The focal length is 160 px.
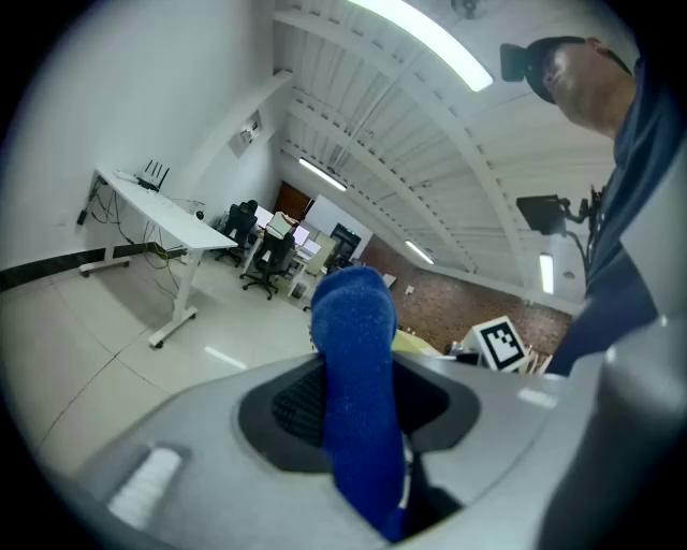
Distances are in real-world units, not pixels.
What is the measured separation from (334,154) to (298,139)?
92.7 cm

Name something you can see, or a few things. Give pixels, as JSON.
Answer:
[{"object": "cloth", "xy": [361, 387]}]

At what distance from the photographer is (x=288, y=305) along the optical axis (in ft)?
8.231

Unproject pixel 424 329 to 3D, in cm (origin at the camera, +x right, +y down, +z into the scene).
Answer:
(210.8, 162.0, 421.2)

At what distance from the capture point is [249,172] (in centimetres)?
255.0

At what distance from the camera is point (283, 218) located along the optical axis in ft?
6.703

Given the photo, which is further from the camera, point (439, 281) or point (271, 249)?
point (439, 281)

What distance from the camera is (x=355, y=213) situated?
446.8 cm

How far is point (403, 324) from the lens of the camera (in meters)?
4.876

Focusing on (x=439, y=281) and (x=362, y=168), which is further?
(x=439, y=281)

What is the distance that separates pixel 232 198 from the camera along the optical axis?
2.523 meters

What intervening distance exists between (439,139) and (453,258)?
11.874ft

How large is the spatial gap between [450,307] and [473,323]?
80.2 centimetres

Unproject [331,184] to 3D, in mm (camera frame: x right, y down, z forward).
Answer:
(-509, -2354, 3981)

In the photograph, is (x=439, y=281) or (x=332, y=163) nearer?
(x=332, y=163)

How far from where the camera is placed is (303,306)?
9.344 feet

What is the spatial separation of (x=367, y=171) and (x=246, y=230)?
2533 mm

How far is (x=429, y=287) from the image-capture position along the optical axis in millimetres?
4852
